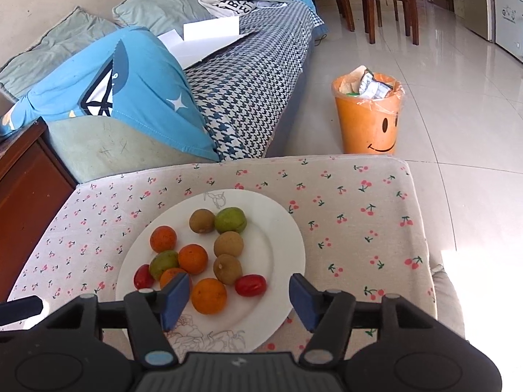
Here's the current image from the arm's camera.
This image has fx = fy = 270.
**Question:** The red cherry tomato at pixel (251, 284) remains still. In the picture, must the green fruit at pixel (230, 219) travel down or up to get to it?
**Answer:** down

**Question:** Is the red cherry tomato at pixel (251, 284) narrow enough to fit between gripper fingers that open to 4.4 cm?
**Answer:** yes

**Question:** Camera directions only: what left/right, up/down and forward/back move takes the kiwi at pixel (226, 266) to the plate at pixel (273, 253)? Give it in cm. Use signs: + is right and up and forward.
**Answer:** 4.3, 0.9, 1.7

